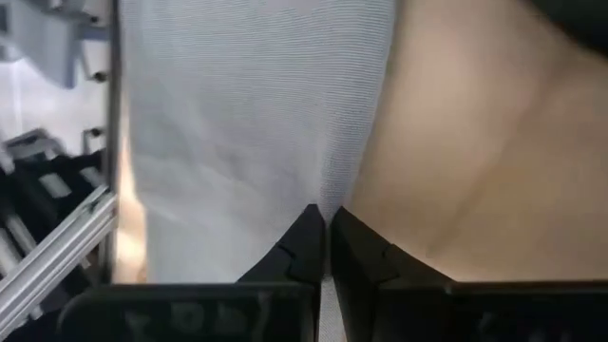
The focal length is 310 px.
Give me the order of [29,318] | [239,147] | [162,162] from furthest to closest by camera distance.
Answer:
[29,318] → [162,162] → [239,147]

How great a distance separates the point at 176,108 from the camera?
135 mm

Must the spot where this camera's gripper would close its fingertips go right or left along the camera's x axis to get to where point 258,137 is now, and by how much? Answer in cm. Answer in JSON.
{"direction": "left", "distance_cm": 2.6}

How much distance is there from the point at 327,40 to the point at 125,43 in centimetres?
10.6

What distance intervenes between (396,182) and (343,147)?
19 mm

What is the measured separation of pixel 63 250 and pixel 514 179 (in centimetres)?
24.9

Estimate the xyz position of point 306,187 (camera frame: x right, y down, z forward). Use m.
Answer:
(0.002, 0.006, 0.108)

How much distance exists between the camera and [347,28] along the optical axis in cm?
8.6

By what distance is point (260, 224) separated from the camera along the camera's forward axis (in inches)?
4.86

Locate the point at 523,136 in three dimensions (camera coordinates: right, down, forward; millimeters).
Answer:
(52, -8, 72)

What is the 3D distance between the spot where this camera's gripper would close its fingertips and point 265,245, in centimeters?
3.0

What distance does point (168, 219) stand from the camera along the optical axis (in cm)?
16.7

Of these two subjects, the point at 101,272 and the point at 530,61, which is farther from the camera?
the point at 101,272

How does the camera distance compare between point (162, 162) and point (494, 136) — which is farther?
point (162, 162)

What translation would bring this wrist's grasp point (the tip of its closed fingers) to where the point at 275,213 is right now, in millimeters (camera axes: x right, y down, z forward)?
(-20, -2, 10)

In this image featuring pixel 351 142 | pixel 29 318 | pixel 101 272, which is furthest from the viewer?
pixel 101 272

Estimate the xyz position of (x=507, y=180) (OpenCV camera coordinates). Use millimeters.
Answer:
(51, 2, 76)

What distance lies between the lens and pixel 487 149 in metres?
0.076

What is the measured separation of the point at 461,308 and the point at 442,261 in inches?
2.35

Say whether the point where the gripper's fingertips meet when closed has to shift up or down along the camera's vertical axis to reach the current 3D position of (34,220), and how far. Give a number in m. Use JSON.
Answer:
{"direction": "down", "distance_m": 0.033}

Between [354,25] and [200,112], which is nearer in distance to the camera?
[354,25]

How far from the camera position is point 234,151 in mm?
123

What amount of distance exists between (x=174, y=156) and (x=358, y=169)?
9.1cm

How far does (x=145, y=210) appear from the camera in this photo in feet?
0.616

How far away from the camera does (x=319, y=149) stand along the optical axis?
0.329 ft

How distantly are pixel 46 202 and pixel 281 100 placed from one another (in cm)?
33.4

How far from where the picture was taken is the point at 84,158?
1.306ft
